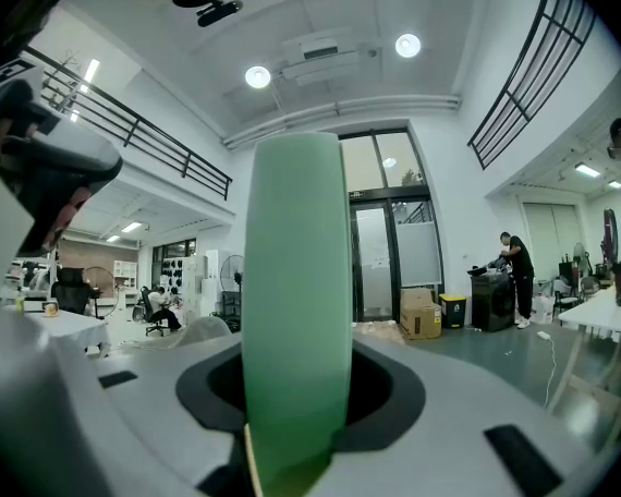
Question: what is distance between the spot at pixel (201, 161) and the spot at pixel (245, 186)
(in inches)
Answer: 46.8 inches.

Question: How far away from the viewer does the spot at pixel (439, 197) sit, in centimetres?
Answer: 251.8 centimetres.

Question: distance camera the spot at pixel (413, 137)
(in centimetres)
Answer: 292.3 centimetres.

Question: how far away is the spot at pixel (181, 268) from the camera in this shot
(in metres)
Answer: 4.298 metres.

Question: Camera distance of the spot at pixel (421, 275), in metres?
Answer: 2.743 metres.

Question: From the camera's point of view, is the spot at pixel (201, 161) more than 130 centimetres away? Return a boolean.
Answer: True

